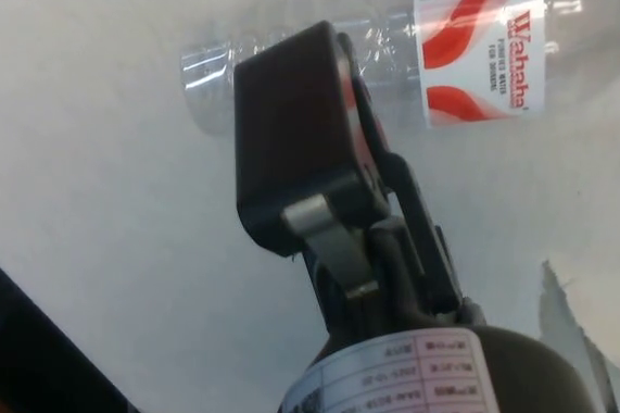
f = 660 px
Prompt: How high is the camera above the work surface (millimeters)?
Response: 314 mm

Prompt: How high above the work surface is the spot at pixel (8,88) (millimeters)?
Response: 0 mm

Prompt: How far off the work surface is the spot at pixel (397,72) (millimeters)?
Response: 45 mm

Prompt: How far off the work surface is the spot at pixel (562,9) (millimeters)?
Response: 51 mm

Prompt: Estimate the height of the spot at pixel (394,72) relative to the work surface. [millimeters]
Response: 45 mm

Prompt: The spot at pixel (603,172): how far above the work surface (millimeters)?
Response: 0 mm

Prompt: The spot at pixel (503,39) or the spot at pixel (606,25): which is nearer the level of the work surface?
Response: the spot at pixel (606,25)

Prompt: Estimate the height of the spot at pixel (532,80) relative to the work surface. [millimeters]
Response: 60 mm

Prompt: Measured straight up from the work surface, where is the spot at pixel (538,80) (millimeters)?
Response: 60 mm

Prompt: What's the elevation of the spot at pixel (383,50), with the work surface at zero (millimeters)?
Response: 51 mm

